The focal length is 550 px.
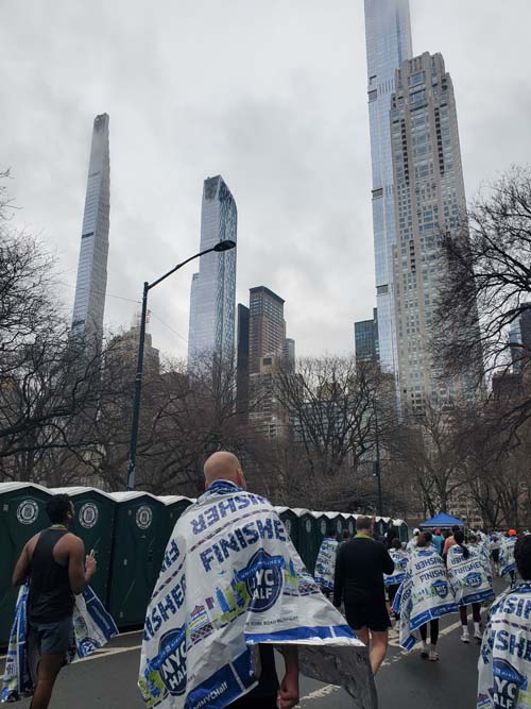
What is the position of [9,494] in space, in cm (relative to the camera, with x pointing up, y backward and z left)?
(-235, -917, 429)

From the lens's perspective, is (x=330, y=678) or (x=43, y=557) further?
(x=43, y=557)

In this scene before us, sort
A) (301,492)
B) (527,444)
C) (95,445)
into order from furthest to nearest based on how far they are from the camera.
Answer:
(301,492)
(527,444)
(95,445)

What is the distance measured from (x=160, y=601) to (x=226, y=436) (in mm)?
24547

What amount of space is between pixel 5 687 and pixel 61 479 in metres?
27.1

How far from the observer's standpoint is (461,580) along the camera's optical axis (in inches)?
378

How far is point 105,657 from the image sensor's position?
25.4 ft

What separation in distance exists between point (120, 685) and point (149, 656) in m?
4.47

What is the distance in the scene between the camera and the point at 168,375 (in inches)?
1093

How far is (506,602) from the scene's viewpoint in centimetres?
352

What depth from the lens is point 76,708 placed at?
5375mm

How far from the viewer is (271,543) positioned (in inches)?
102

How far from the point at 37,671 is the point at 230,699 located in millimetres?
2641

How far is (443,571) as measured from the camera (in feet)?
28.4

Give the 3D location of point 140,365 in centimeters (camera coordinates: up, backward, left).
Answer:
(-29, -1499, 341)

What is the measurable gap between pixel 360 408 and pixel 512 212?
25478 millimetres

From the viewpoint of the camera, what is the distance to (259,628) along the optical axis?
242 cm

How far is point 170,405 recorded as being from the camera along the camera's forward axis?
28.0 m

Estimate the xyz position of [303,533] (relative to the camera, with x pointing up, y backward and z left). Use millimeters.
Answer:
(-6373, -19578, -1347)

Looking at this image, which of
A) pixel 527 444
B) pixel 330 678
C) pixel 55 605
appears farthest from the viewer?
pixel 527 444

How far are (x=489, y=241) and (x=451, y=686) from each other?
14.7 m

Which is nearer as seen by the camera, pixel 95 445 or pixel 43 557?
pixel 43 557

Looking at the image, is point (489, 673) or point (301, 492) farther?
point (301, 492)
